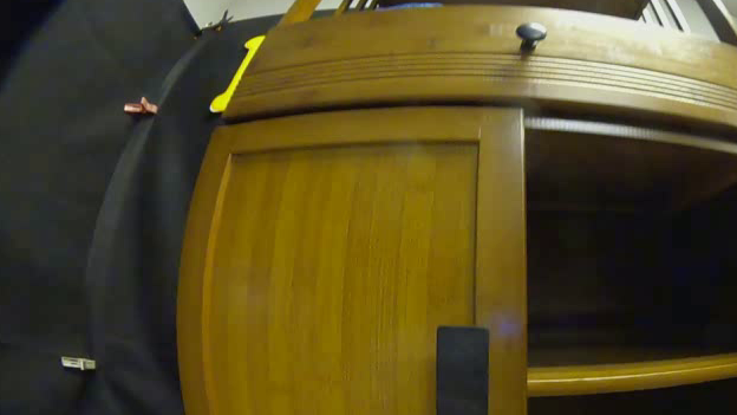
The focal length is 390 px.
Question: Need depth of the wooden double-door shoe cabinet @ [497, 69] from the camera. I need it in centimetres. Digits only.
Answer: 28.5

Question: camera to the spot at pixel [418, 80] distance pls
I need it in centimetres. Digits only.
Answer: 29.9

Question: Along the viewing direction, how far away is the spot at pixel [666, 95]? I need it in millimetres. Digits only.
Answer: 235

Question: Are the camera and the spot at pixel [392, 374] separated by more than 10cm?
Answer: yes

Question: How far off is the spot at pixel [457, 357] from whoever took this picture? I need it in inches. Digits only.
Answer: 7.7

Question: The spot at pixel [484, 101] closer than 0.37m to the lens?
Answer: yes

